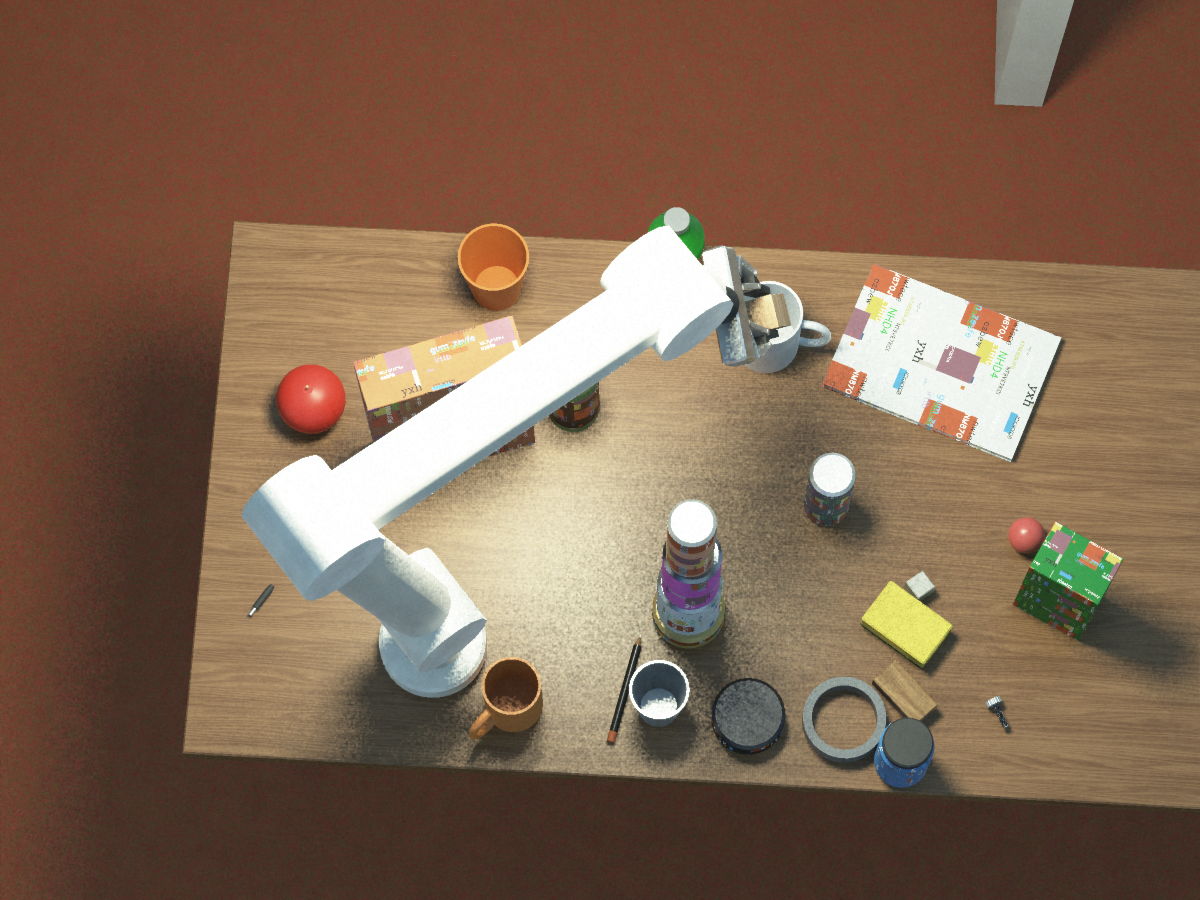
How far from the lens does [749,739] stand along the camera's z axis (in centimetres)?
387.3

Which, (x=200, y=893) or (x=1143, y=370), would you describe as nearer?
(x=1143, y=370)

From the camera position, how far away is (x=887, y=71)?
498.5 cm

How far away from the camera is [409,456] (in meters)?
3.26

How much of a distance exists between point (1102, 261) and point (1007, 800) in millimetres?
1235

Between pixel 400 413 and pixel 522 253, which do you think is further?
pixel 522 253

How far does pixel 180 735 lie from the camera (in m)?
4.70

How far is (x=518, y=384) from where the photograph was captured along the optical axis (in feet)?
10.94

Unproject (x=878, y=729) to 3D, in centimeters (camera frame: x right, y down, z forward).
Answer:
(32.2, 32.3, 388.7)

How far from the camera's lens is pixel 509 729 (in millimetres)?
3901

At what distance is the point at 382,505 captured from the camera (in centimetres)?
323.9

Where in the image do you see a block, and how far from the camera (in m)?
(919, 586), 3.935 m

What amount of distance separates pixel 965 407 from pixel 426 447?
0.96 meters

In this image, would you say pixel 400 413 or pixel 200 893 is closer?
pixel 400 413

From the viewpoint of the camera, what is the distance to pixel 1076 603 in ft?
12.51

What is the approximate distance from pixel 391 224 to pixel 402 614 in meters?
1.44

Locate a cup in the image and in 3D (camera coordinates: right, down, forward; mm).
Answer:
[494,265], at (-128, -224, 4075)

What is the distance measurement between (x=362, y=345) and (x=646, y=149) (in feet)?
3.34

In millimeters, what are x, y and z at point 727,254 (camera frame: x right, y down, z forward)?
(137, -210, 3608)
